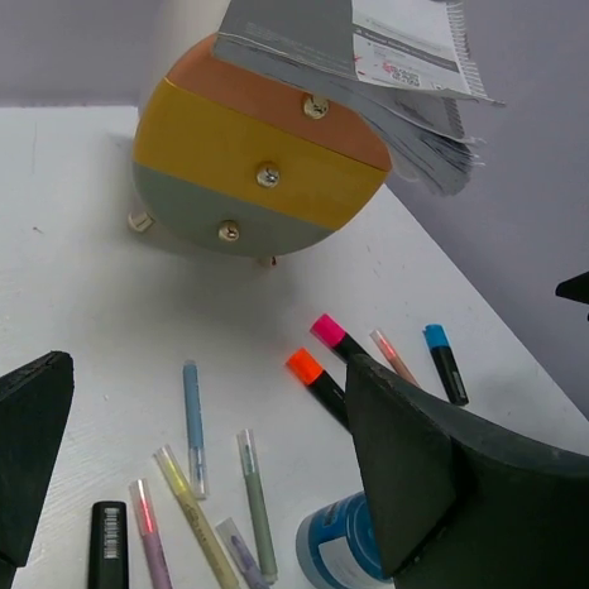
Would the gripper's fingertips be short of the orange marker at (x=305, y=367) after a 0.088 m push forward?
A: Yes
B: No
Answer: A: Yes
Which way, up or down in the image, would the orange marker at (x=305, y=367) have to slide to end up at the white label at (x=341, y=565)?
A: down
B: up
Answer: A: down
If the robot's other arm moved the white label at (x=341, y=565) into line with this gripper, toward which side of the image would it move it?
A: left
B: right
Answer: A: left
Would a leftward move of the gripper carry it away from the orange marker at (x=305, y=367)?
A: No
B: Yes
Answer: B: Yes
